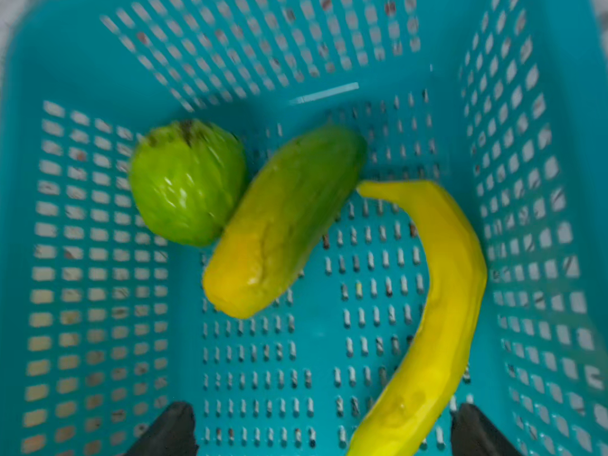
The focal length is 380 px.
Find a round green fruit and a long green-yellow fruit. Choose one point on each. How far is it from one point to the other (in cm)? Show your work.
Round green fruit: pixel (188, 163), depth ≈ 19.7 cm
Long green-yellow fruit: pixel (418, 392), depth ≈ 17.9 cm
Gap across the image ≈ 15.7 cm
Depth gap = 19.7 - 17.9 = 1.8 cm
Total distance = √(gap across the image² + depth gap²) = √(15.7² + 1.8²) = 15.8 cm
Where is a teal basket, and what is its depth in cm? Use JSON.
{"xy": [389, 9], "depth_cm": 20.2}
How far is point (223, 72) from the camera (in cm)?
24.0
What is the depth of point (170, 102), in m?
0.260
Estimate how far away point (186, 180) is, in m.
0.198
